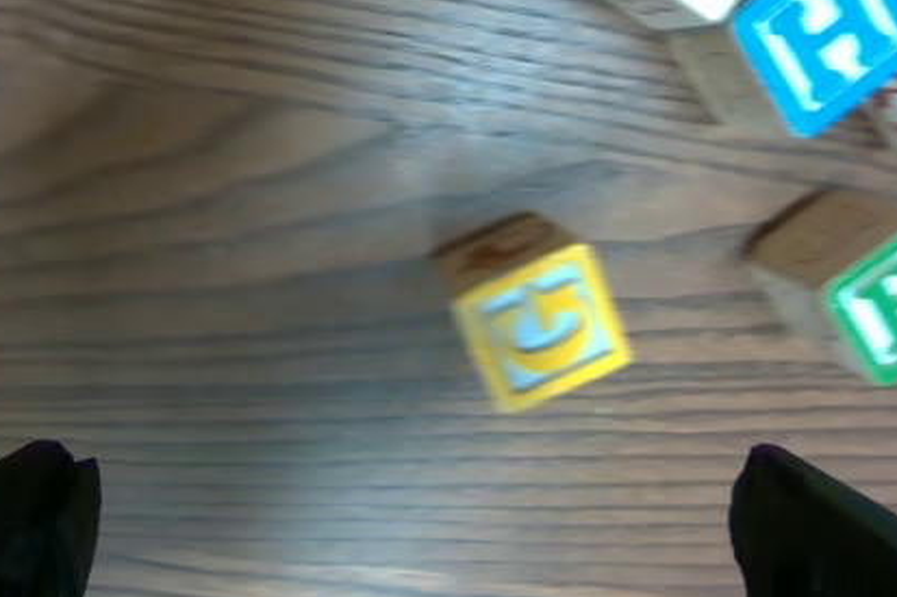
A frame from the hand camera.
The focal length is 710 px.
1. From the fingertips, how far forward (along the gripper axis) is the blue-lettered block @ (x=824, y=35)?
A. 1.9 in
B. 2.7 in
B
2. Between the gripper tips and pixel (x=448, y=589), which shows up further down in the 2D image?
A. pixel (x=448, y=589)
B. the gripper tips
A
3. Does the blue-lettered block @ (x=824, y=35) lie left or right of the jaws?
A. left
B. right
B
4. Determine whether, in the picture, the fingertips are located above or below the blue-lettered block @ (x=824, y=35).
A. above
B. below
B
